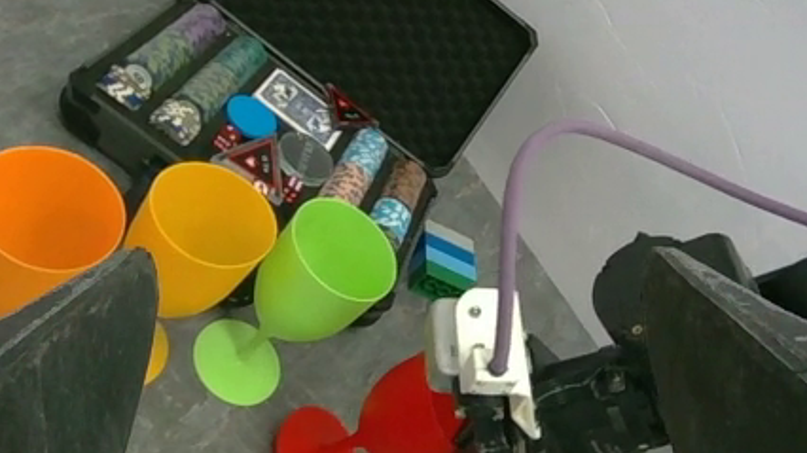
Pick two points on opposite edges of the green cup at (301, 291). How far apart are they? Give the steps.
Actual size: about 18.5 cm
Opposite edges: (206, 387), (373, 220)
Size in the image = sqrt((373 - 206)^2 + (387 - 220)^2) = 236 px
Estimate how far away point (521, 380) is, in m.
0.394
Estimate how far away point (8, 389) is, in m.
0.091
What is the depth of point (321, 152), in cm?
78.0
